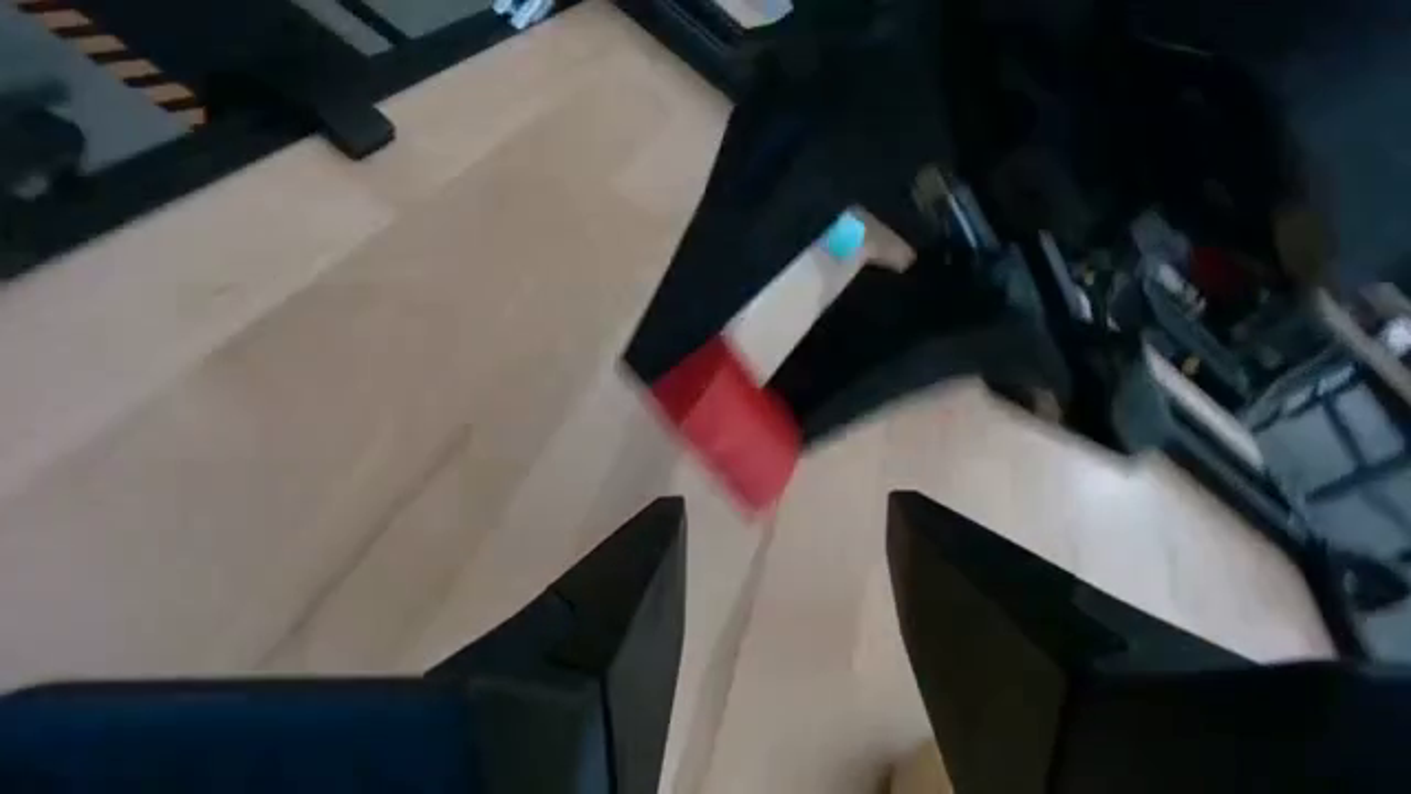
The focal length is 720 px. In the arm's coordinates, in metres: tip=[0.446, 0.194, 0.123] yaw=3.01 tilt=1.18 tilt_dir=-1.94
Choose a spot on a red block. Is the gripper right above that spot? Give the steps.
Red block: pixel (733, 420)
Spot straight below the gripper: (516, 747)
Offset right in the image ≈ 0.002 m
Offset up in the image ≈ 0.034 m
Image right, in the arm's axes = (cos(yaw), sin(yaw)) = (cos(3.01), sin(3.01)) = (-0.991, 0.131)
Image up, in the arm's axes = (-sin(yaw), cos(yaw)) = (-0.131, -0.991)
Move = offset right · image right + offset up · image up = 0.002 · (-0.991, 0.131) + 0.034 · (-0.131, -0.991) = (-0.006, -0.033) m
Target = tip + move = (0.446, 0.194) + (-0.006, -0.033) = (0.440, 0.161) m
Length of the move = √((-0.006)² + (-0.033)²) = 0.034 m
Lined up (within 0.02 m)? 0.034 ≥ 0.02, so no
